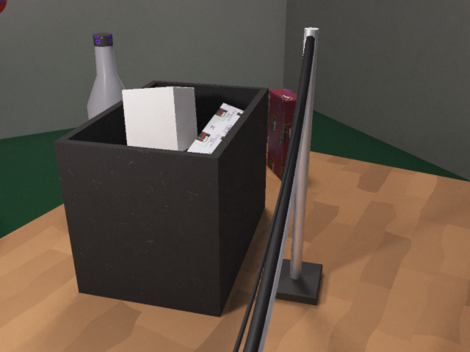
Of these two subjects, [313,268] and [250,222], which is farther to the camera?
[250,222]

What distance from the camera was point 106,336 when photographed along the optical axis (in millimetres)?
591

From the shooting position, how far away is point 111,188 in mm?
580

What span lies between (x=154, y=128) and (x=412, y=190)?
55.4 centimetres

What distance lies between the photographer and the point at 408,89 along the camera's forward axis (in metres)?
3.37

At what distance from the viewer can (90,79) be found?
12.717 feet

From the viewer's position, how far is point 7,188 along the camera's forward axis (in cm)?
297.4

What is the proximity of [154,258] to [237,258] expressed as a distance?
0.436 ft

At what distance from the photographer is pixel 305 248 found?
0.76 meters

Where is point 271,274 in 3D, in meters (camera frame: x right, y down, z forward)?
(0.030, 0.083, 0.410)

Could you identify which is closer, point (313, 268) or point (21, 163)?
point (313, 268)

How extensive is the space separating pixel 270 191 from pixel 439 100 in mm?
2601

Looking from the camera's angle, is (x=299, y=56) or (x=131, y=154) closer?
(x=131, y=154)

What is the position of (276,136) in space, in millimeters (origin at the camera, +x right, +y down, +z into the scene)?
(83, -78, 975)

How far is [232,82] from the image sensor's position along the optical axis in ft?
14.72

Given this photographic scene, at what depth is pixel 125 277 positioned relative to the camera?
0.63 metres

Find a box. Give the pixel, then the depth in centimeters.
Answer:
(160, 117), 62.9 centimeters

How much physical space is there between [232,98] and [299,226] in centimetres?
27.2
